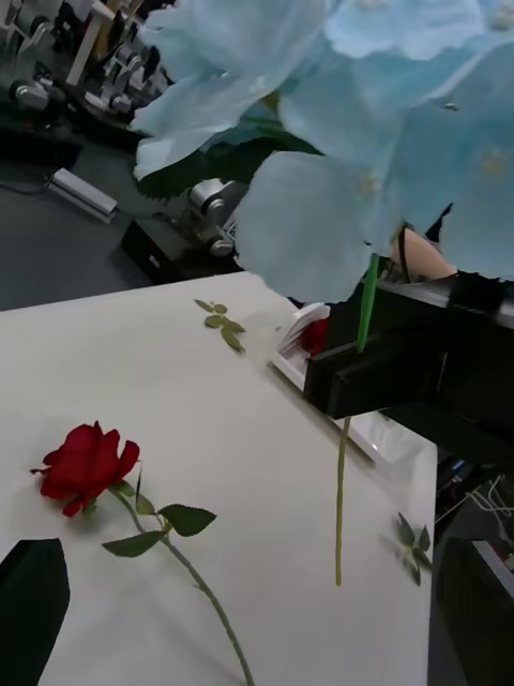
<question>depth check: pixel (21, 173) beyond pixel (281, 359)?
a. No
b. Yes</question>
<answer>b</answer>
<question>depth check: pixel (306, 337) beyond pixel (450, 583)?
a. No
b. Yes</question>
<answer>b</answer>
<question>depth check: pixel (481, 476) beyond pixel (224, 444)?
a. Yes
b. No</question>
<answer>a</answer>
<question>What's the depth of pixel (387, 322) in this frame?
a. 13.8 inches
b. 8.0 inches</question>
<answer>b</answer>
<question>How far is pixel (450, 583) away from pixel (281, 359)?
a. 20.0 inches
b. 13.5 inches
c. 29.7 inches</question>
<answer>c</answer>
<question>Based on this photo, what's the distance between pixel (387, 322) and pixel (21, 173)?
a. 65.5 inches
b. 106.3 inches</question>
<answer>b</answer>
